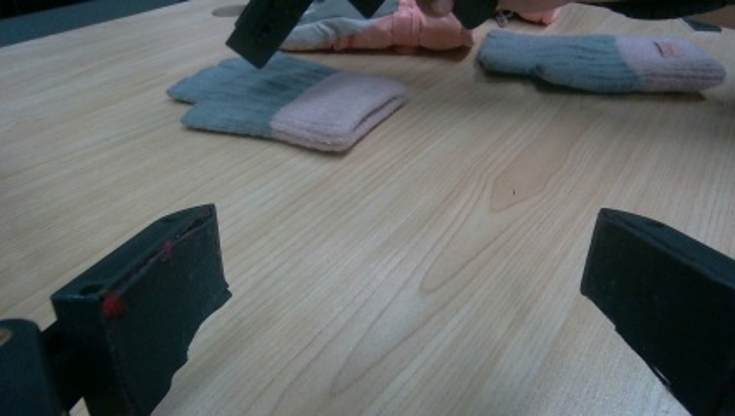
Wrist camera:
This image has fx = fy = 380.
How far from the camera would you say the grey glove at (286, 104) is? (in millimetres) Roughly is fine.
about 234 mm
Which is the more faraway one, the surface at (435, 189) or the surface at (475, 101)?
the surface at (475, 101)
Compare the surface at (351, 396) with the surface at (16, 264): which one is closer to the camera?
the surface at (351, 396)
camera to the surface at (117, 224) distance pls
(in millimetres) Roughly is fine.
about 179 mm
What's the range from the camera to the surface at (342, 205)? (in millimetres) Roughly is fine.
about 185 mm
How far does the surface at (80, 207) lie from the point of view of this shot? (in millimetres) Roughly is fine.
about 189 mm
Between the surface at (80, 207) and the grey glove at (286, 104), how far is it? (in millimetres) Roughly is fine.
about 123 mm
